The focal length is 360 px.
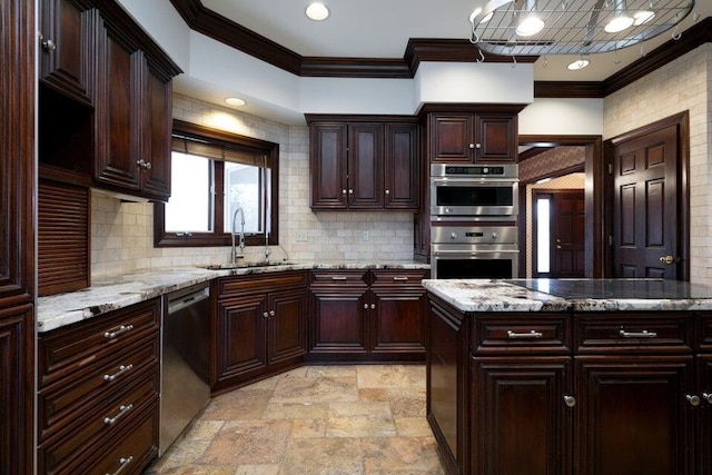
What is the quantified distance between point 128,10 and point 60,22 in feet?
1.61

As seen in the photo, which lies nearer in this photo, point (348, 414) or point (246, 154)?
point (348, 414)

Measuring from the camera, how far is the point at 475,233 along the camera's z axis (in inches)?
124

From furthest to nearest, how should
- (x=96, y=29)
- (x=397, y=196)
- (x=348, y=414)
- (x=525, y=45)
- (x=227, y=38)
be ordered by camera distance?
1. (x=397, y=196)
2. (x=227, y=38)
3. (x=348, y=414)
4. (x=525, y=45)
5. (x=96, y=29)

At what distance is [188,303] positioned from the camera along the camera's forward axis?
2145mm

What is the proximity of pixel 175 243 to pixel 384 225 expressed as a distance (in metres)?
2.00

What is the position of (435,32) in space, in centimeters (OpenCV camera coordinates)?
(65, -168, 293)

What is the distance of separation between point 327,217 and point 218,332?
165 centimetres

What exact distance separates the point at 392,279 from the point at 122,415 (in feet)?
7.16

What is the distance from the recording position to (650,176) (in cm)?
320

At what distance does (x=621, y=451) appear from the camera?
4.74ft

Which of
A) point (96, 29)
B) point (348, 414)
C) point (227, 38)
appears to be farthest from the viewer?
point (227, 38)

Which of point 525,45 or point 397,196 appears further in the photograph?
point 397,196

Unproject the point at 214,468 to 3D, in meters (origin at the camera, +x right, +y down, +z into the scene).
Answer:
(-0.72, 1.18, 1.82)

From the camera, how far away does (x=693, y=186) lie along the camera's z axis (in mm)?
2807

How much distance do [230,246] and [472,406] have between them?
8.52ft

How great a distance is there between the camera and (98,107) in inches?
66.7

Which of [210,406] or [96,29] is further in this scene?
[210,406]

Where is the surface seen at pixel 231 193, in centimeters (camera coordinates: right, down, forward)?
(-120, -43, 344)

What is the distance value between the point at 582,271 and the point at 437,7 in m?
6.85

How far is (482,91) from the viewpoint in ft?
10.1

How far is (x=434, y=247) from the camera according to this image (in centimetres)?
313

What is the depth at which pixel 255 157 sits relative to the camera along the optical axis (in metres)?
3.57
